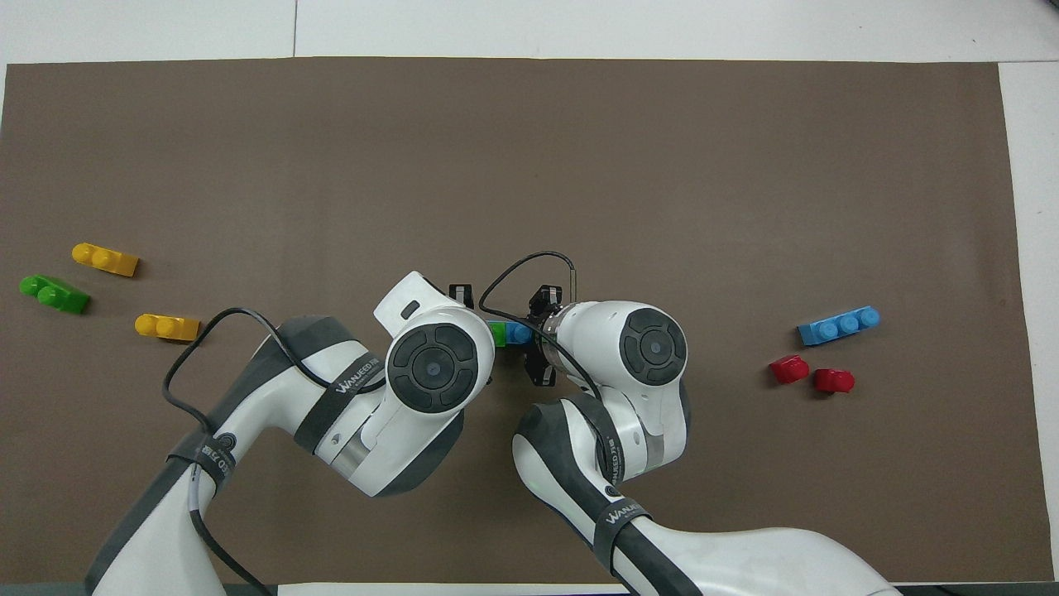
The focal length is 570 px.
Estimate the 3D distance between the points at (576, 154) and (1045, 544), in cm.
88.4
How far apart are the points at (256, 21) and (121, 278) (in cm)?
45.4
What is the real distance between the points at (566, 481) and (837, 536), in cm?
55.8
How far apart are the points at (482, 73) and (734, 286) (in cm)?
51.2
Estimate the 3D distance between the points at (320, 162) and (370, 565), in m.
0.606
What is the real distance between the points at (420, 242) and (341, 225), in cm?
12.6
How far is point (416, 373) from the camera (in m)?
0.431
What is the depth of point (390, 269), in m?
0.867
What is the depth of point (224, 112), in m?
0.889
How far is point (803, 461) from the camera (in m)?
0.836
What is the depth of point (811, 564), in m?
0.382
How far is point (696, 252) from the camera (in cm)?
86.8
